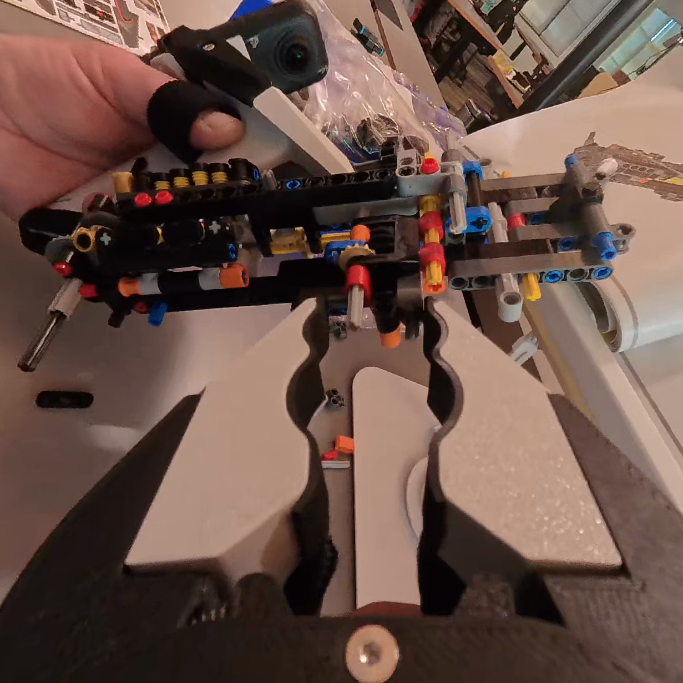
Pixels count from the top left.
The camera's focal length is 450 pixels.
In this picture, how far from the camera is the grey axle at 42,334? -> 0.171 metres
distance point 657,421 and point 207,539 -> 0.212 metres
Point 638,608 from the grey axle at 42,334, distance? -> 0.190 metres
